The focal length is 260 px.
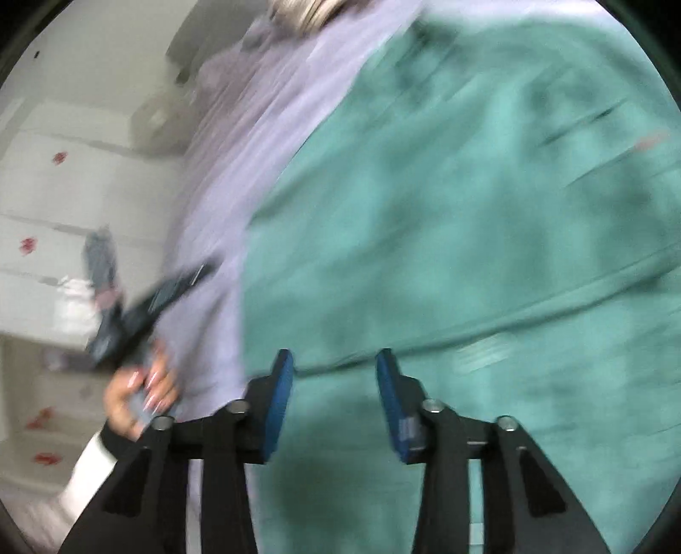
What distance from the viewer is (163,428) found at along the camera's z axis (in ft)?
0.212

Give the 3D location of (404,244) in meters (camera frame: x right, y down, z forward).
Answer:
(0.046, -0.031, 0.170)

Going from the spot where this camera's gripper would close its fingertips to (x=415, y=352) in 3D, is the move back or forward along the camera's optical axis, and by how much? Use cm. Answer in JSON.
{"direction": "forward", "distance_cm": 2.3}

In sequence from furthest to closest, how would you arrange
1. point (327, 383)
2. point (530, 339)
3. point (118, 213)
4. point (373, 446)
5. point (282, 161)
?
point (118, 213) > point (282, 161) > point (327, 383) > point (373, 446) > point (530, 339)

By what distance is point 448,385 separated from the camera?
132mm

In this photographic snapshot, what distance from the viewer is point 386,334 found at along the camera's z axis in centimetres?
17.0

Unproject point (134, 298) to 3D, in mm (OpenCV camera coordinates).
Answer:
(-1278, 48, 1309)

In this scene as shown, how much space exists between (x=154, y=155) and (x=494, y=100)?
83.38 inches

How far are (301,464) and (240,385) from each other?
0.451 ft

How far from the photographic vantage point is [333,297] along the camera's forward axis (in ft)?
0.679

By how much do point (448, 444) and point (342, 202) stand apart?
195 millimetres

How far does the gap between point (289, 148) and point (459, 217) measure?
0.247 m

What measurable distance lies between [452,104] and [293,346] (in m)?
0.245

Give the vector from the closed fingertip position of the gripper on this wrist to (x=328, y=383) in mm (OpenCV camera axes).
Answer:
(-7, 37, 68)

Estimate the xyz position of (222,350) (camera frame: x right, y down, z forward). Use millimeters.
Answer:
(-159, 85, 339)

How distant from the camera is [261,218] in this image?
30.8 cm

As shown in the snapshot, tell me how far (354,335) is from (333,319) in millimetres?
25

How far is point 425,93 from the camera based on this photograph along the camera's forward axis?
16.3 centimetres

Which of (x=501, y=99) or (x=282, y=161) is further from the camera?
(x=282, y=161)

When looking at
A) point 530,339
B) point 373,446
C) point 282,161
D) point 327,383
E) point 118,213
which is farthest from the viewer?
point 118,213

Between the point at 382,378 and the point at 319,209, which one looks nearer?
the point at 382,378

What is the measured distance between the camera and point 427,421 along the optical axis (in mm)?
74

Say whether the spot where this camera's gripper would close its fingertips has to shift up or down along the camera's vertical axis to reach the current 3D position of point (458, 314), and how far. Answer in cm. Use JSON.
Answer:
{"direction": "up", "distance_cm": 2.3}

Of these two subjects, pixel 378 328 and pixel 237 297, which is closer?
pixel 378 328

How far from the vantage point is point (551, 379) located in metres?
0.091

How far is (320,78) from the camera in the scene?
288 mm

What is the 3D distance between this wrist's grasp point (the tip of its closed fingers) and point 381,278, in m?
0.073
